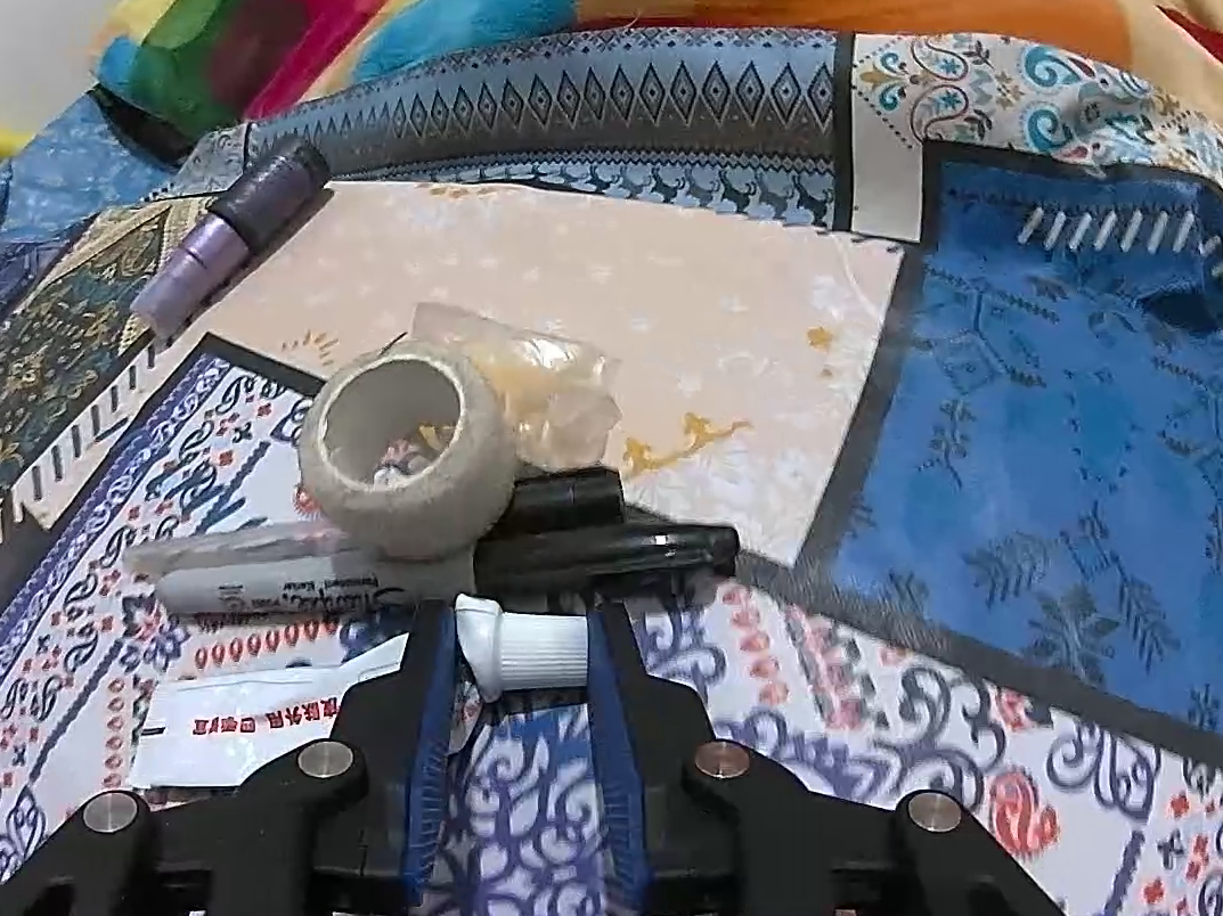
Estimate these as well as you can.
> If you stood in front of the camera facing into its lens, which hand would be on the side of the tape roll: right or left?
Right.
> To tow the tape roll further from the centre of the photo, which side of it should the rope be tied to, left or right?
Left.
